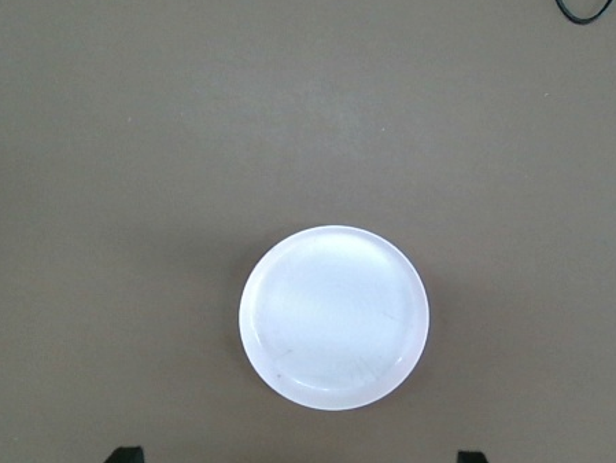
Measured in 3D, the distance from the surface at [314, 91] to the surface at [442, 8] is 14.3 centimeters.
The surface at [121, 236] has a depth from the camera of 53.4 centimeters.
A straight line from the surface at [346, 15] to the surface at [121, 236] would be 30.3 centimeters long.
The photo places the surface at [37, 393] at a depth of 54.9 centimeters.
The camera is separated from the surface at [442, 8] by 50.8 centimeters.
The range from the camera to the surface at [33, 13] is 52.2 centimeters.
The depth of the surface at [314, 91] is 51.7 centimeters.
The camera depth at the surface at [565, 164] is 51.4 centimeters.
